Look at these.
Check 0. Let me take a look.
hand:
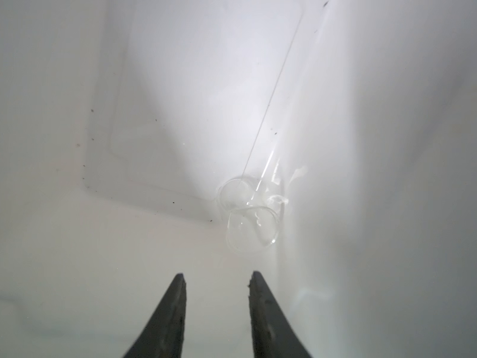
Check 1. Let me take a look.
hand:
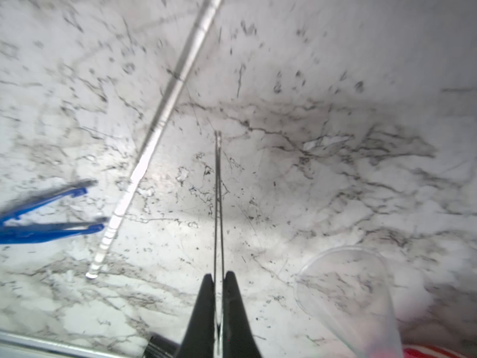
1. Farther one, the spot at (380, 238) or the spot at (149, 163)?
the spot at (380, 238)
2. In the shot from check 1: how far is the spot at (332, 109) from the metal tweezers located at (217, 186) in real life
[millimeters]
68 mm
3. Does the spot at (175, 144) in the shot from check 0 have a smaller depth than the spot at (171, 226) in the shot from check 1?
no
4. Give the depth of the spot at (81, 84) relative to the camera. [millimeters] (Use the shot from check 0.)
157 mm
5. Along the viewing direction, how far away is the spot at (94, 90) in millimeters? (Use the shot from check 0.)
160 mm
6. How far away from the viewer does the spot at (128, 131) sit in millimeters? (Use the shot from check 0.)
177 mm
